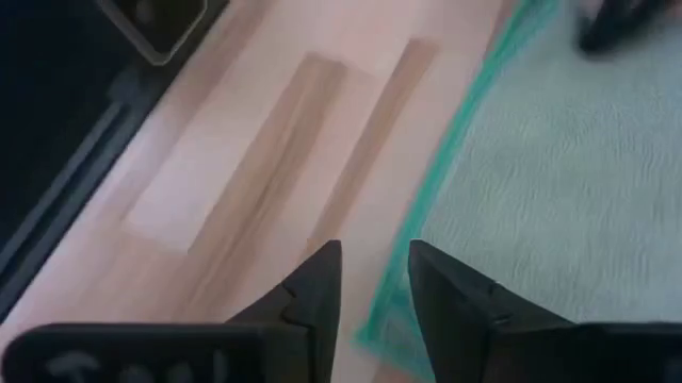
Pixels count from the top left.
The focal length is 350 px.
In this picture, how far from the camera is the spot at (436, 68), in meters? 0.158 meters.
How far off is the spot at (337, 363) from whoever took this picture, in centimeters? 12.3 centimeters.
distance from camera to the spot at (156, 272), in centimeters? 13.9 centimeters.
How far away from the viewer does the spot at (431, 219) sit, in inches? 5.4 inches.
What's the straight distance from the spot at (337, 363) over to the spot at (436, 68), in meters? 0.132 meters.
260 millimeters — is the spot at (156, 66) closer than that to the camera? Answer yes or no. Yes.
